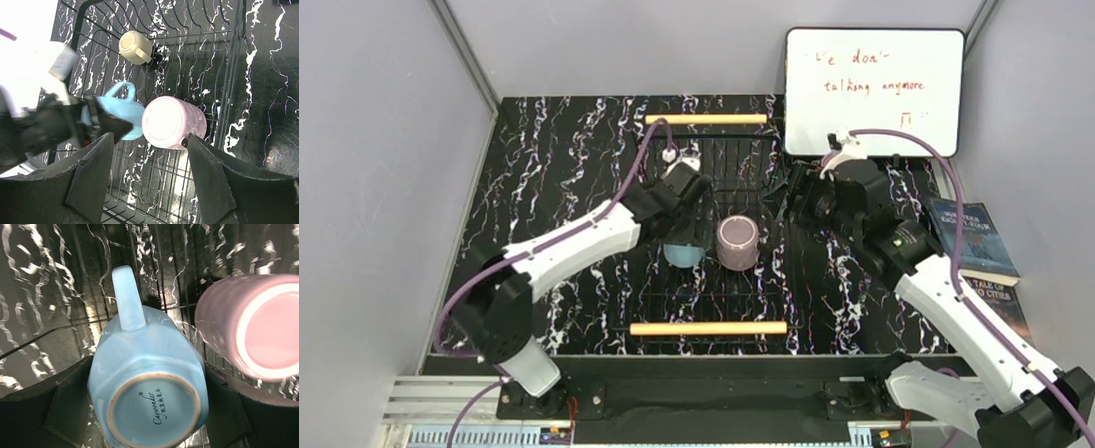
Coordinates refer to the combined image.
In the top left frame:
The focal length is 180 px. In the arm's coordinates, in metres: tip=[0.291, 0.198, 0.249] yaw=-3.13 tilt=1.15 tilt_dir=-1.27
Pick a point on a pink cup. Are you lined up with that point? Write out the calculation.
Pink cup: at (173, 122)
Going straight down, the gripper lands at: (217, 144)
Offset right in the image ~ -0.038 m
Offset up in the image ~ 0.031 m
Image right, in the arm's axes = (cos(yaw), sin(yaw)) = (cos(-3.13), sin(-3.13)) = (-1.000, -0.012)
Image up, in the arm's axes = (-sin(yaw), cos(yaw)) = (0.012, -1.000)
Move = offset right * image right + offset up * image up = -0.038 * (-1.000, -0.012) + 0.031 * (0.012, -1.000) = (0.038, -0.031) m
Target = tip + move = (0.291, 0.198) + (0.038, -0.031) = (0.329, 0.167) m
Length of the move = sqrt(0.038**2 + (-0.031)**2) = 0.049 m
Lined up (within 0.02 m)? 0.049 >= 0.02, so no
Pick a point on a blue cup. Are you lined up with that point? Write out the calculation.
Blue cup: at (119, 107)
Going straight down, the gripper lands at: (217, 144)
Offset right in the image ~ -0.120 m
Offset up in the image ~ 0.059 m
Image right, in the arm's axes = (cos(yaw), sin(yaw)) = (cos(-3.13), sin(-3.13)) = (-1.000, -0.012)
Image up, in the arm's axes = (-sin(yaw), cos(yaw)) = (0.012, -1.000)
Move = offset right * image right + offset up * image up = -0.120 * (-1.000, -0.012) + 0.059 * (0.012, -1.000) = (0.121, -0.058) m
Target = tip + move = (0.291, 0.198) + (0.121, -0.058) = (0.412, 0.140) m
Length of the move = sqrt(0.121**2 + (-0.058)**2) = 0.134 m
Lined up (within 0.02 m)? 0.134 >= 0.02, so no
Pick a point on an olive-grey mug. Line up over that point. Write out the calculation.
Olive-grey mug: at (134, 47)
Going straight down, the gripper lands at: (217, 144)
Offset right in the image ~ -0.135 m
Offset up in the image ~ 0.202 m
Image right, in the arm's axes = (cos(yaw), sin(yaw)) = (cos(-3.13), sin(-3.13)) = (-1.000, -0.012)
Image up, in the arm's axes = (-sin(yaw), cos(yaw)) = (0.012, -1.000)
Move = offset right * image right + offset up * image up = -0.135 * (-1.000, -0.012) + 0.202 * (0.012, -1.000) = (0.137, -0.200) m
Target = tip + move = (0.291, 0.198) + (0.137, -0.200) = (0.428, -0.002) m
Length of the move = sqrt(0.137**2 + (-0.200)**2) = 0.242 m
Already lined up (within 0.02 m)? 0.242 >= 0.02, so no
